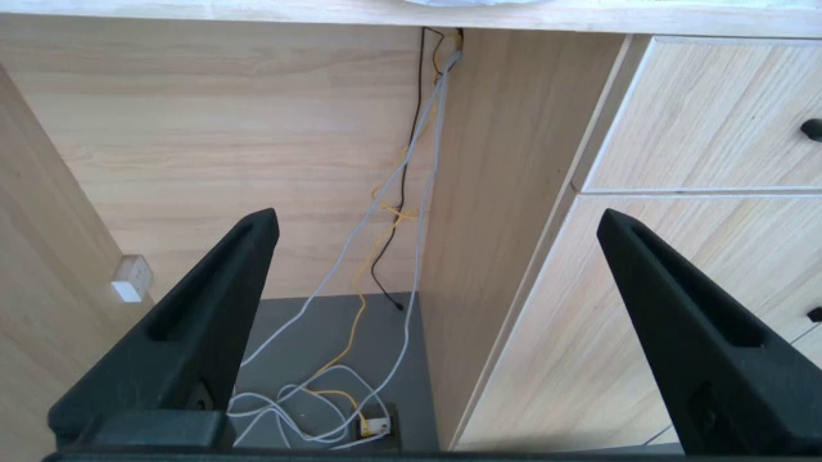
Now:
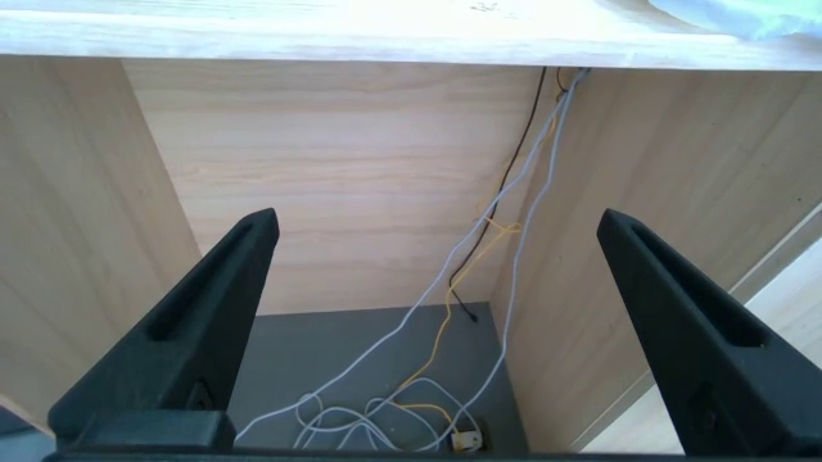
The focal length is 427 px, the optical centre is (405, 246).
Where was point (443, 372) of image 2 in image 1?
[358, 360]
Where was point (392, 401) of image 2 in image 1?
[305, 387]
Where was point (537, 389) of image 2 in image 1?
[441, 377]
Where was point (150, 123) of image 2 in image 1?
[32, 106]
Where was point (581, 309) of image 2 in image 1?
[459, 294]
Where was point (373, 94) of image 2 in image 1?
[252, 78]
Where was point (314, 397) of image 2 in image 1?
hidden
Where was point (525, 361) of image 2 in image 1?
[434, 349]
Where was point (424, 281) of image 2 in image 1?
[347, 269]
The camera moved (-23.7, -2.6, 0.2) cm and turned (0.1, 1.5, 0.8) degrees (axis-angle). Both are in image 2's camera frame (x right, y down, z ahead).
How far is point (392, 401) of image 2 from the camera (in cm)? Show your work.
Same point in image 1: (305, 387)
Lens distortion: small
Without the rotation = (305, 387) rotated by (-0.1, -1.5, -0.8) degrees = (295, 390)
Parallax in x = 295 - 392 = -97 px
Pixels from centre = 295 - 405 = -110 px
Depth = (focal length * move right - pixels from centre * move ahead) / parallax = (427 * (-23.7) - (-110) * 0.2) / (-97) = (-10119.9 - (-22)) / (-97) = -10097.9 / (-97) = 104.1 cm
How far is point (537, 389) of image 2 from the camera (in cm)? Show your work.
Same point in image 1: (441, 377)
Lens distortion: small
Without the rotation = (441, 377) rotated by (-0.1, -1.5, -0.8) degrees = (432, 377)
Parallax in x = 432 - 537 = -105 px
Pixels from centre = 432 - 405 = 27 px
Depth = (focal length * move right - pixels from centre * move ahead) / parallax = (427 * (-23.7) - 27 * 0.2) / (-105) = (-10119.9 - 5.4) / (-105) = -10125.3 / (-105) = 96.4 cm
